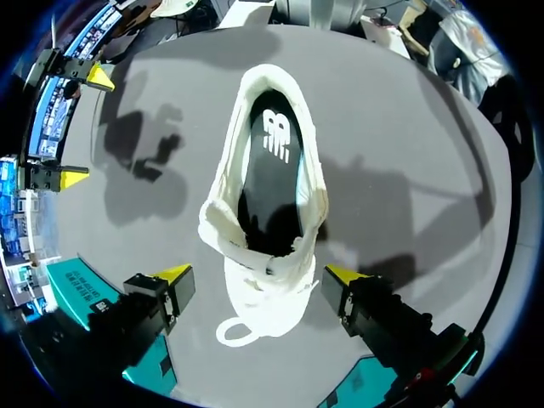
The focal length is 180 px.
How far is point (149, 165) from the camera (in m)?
0.255
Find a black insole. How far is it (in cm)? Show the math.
Position in the image: (269, 173)
Endpoints: (247, 173), (297, 173)
Apparent size = 297 − 247 = 50 px
Actual size ≈ 5.6 cm
Distance from the camera = focal length × actual size ÷ apparent size = 180 × 5.6 ÷ 50 = 20.2 cm
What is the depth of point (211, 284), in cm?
24.1
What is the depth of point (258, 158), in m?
0.195
